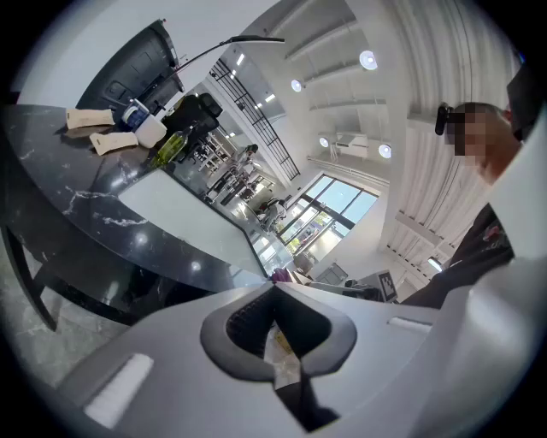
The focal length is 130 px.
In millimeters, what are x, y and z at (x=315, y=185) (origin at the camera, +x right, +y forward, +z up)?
(2018, 5776, 1582)

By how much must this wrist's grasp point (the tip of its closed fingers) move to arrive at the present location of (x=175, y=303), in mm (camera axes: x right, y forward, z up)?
(-141, 23, -62)

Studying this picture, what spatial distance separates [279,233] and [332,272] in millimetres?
2652

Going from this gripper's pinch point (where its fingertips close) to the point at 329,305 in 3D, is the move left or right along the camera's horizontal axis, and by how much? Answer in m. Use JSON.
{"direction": "right", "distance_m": 0.026}

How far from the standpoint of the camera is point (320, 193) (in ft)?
17.596

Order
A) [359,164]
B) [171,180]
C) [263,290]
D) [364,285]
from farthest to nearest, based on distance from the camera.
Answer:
1. [359,164]
2. [171,180]
3. [364,285]
4. [263,290]

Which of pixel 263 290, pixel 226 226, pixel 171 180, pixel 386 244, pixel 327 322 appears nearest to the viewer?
pixel 327 322

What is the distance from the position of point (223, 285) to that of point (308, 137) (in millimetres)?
6777

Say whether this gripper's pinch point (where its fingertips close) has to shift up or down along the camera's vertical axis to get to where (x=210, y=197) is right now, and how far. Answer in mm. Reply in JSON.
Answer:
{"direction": "up", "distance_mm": 147}

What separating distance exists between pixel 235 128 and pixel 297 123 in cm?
265.6

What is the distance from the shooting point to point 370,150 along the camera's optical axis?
146.10 inches

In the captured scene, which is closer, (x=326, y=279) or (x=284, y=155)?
(x=326, y=279)

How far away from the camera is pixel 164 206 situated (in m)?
0.233

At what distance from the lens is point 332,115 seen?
3994 mm

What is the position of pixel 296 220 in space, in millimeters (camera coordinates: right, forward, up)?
(977, 5323, -58)

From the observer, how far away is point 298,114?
4.462m

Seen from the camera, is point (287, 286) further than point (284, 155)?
No

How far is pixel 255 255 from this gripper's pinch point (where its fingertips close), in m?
0.409

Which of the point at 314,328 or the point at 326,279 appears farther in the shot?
the point at 326,279

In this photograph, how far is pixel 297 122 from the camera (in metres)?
4.778

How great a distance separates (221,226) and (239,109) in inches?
220.90

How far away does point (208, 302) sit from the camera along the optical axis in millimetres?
70

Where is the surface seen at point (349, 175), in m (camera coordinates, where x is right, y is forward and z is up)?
(3.137, 4.648, 1.754)

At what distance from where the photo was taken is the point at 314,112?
4349 mm

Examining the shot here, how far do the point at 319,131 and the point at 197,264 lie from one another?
6.846m

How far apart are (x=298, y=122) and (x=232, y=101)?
2831 millimetres

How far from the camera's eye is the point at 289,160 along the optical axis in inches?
235.08
